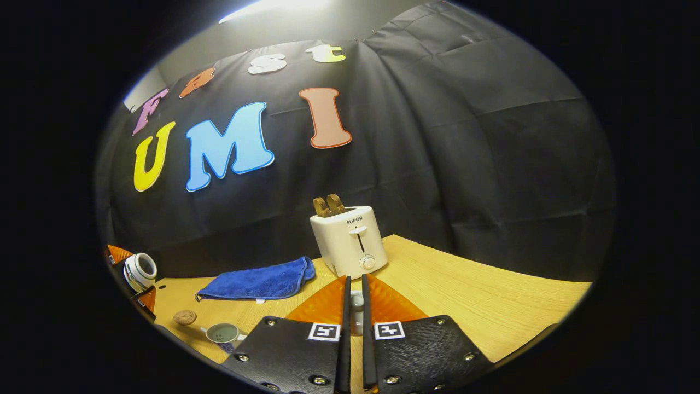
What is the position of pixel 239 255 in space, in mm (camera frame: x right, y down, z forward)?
(-409, 224, 513)

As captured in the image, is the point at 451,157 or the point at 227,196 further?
the point at 227,196

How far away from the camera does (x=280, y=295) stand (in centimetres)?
31.8

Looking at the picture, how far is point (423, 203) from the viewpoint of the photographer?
1.955 feet

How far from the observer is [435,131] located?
0.49 meters

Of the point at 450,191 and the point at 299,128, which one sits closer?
the point at 450,191

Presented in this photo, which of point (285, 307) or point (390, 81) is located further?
point (390, 81)

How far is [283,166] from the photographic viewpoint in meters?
0.59

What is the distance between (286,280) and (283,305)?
79 millimetres

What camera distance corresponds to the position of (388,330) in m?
0.06

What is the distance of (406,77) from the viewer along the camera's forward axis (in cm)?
52.7

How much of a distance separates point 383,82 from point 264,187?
76.5 centimetres

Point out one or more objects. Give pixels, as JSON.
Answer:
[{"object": "teapot lid", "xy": [356, 312]}]

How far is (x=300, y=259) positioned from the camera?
0.48 metres

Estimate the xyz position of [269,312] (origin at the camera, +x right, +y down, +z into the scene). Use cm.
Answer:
(-17.0, 26.0, 26.1)

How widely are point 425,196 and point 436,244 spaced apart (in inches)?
7.94

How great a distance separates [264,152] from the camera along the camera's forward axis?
1.840 feet

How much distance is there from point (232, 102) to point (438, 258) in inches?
38.60
